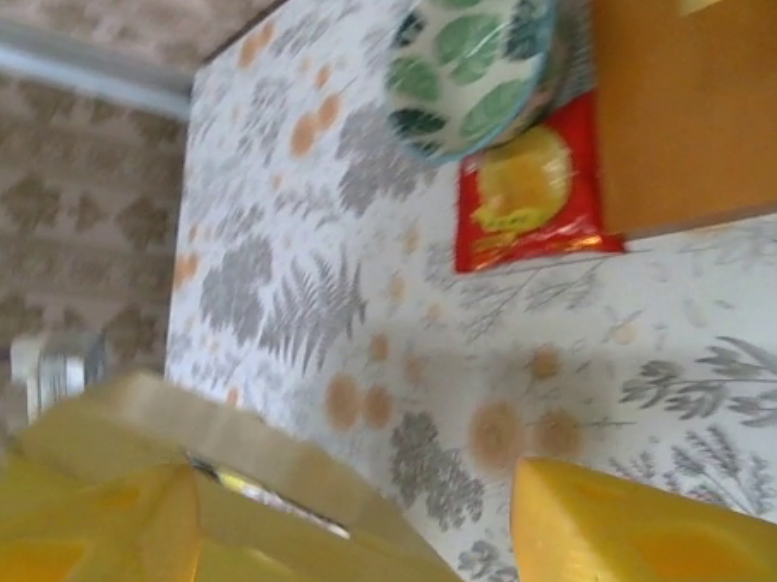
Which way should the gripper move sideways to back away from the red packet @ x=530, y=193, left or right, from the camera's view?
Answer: left
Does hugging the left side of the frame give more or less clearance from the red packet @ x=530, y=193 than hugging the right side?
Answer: more
